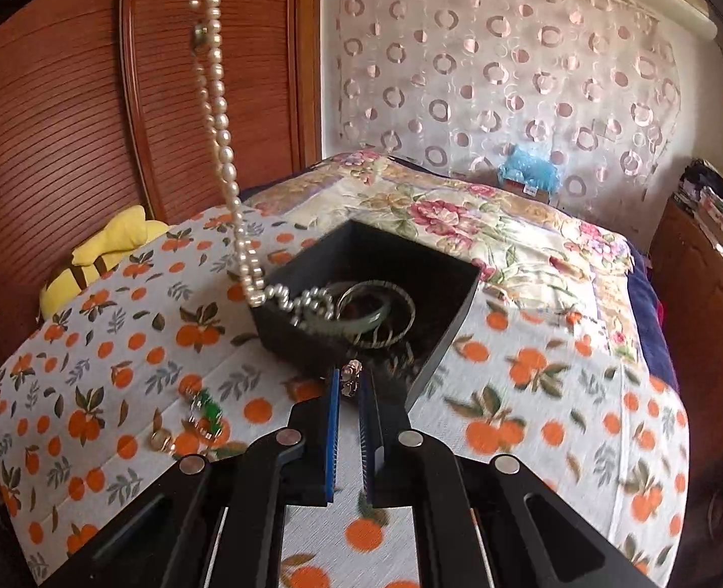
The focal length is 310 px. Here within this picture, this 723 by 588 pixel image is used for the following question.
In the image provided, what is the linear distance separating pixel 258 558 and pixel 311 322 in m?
0.20

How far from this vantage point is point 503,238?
94.2 cm

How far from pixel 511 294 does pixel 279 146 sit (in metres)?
1.05

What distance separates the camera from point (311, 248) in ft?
0.81

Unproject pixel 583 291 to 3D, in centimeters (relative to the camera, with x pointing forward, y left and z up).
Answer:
(75.1, -65.8, 1.1)

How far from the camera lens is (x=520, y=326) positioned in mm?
258

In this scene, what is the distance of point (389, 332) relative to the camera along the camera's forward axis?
227mm

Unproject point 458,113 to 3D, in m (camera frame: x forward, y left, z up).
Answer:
(1.658, -0.622, 1.134)

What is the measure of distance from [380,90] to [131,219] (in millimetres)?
1856

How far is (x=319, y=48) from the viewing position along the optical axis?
1.70 metres

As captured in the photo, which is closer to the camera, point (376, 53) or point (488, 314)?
point (488, 314)

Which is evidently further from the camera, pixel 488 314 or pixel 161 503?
pixel 488 314

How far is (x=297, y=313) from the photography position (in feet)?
0.81

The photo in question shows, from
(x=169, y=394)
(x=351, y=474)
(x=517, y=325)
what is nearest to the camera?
(x=351, y=474)

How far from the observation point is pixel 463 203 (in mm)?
1136

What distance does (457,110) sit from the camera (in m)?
1.65

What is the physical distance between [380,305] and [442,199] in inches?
40.43

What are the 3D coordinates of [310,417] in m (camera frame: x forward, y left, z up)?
(0.088, 0.015, -0.037)

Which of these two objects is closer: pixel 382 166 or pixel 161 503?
pixel 161 503

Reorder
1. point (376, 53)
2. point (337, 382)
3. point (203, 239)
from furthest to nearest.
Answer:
point (376, 53) → point (203, 239) → point (337, 382)

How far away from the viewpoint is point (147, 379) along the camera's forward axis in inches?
8.17

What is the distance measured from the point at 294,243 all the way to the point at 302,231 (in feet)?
0.08

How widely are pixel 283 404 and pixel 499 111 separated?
6.569 ft
